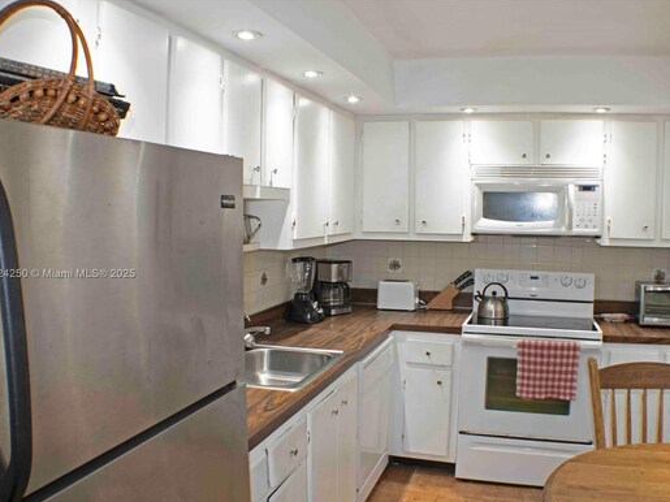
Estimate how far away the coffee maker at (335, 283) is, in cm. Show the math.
Edges: (333, 259), (332, 315)
Real span: about 36.6 cm
Span in pixels = sqrt((333 - 332)^2 + (315 - 259)^2) = 56 px
Focal length: about 640 px
Depth = focal length * real span / span in pixels = 640 * 36.6 / 56 = 418.3 cm
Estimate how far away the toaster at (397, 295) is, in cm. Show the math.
Edges: (376, 296), (418, 296)
Real span: about 28.4 cm
Span in pixels = 418 - 376 = 42 px
Depth = focal length * real span / span in pixels = 640 * 28.4 / 42 = 432.8 cm
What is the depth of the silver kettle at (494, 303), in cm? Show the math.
Edges: (493, 281), (492, 320)
Real span: about 24.1 cm
Span in pixels = sqrt((493 - 492)^2 + (320 - 281)^2) = 39 px
Depth = focal length * real span / span in pixels = 640 * 24.1 / 39 = 395.5 cm
